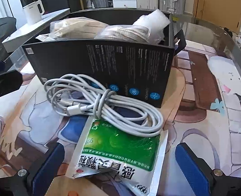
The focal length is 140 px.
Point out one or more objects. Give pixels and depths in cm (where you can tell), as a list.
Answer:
- white foam roll (152, 18): 12.1 cm
- black box (104, 64): 12.0 cm
- coiled white cable (102, 105)

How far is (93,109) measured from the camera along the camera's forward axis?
11.8 centimetres

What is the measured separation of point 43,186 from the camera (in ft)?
0.200

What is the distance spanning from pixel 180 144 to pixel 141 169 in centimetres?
3.8

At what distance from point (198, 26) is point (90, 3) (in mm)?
2091

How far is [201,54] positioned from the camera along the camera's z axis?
0.215m

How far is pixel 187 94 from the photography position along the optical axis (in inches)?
6.02

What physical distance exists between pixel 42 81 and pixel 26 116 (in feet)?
0.189

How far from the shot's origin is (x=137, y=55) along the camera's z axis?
102mm

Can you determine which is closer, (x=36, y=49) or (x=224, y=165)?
(x=224, y=165)

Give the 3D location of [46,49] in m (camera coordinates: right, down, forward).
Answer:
(-0.081, -0.054, 0.125)

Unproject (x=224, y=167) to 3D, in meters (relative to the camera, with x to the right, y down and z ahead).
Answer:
(0.106, 0.067, 0.091)

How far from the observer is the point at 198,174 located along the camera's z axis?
6.5 centimetres

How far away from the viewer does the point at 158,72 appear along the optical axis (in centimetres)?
10.8

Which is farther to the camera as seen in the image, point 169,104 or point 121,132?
point 169,104

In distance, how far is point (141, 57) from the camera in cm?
10.3

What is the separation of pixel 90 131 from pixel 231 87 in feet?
0.688

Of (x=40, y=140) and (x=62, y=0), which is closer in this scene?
(x=40, y=140)
